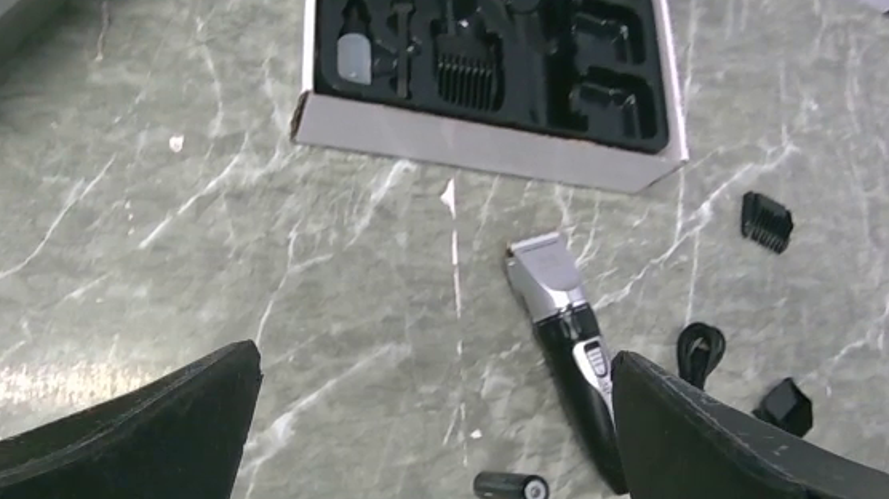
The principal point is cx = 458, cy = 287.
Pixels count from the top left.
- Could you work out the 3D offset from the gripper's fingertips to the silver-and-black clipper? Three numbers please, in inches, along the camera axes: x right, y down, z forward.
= (2.5, -1.0, 10.3)
